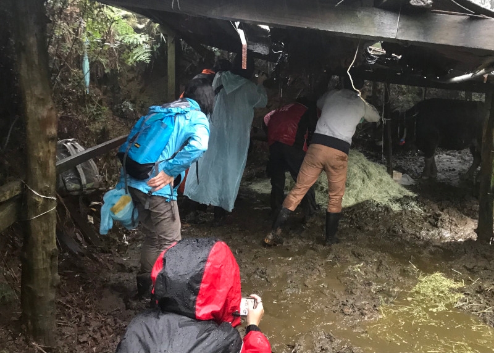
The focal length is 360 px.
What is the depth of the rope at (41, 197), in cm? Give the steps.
Opposite edges: (25, 182), (25, 220)
True size ≈ 22.2 cm
Size in pixels = 220 - 182 = 38 px
Distance from the camera = focal length · true size / size in pixels = 360 · 22.2 / 38 = 210.3 cm
